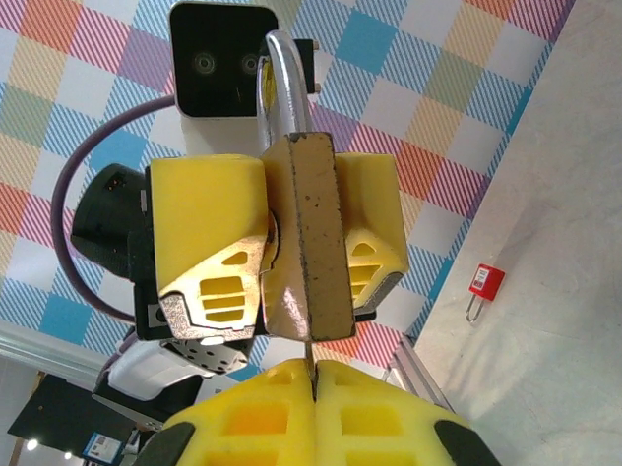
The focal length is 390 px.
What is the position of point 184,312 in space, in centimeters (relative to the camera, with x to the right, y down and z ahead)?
(-3.3, 2.1, 10.1)

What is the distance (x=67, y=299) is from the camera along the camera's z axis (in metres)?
0.75

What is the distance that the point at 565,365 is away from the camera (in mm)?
393

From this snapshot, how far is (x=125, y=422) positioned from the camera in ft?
2.92

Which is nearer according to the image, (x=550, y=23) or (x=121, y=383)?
(x=121, y=383)

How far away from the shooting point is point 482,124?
0.72 meters

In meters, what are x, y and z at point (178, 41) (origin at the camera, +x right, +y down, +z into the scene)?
(-0.049, -0.071, 0.142)

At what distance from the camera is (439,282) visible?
77.0 centimetres

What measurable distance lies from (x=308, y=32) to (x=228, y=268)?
2.305ft

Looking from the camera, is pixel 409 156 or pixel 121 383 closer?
pixel 121 383

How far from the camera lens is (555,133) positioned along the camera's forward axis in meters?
0.55

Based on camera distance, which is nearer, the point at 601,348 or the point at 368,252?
the point at 368,252

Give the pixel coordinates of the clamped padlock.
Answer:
[310, 243]

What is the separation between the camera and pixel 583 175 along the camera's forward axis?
1.544 feet

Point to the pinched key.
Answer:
(314, 375)

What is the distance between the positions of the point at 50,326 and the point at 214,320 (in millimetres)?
829

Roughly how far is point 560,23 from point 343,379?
2.846 feet

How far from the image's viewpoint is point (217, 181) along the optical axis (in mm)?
79

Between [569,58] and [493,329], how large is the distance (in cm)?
43.2
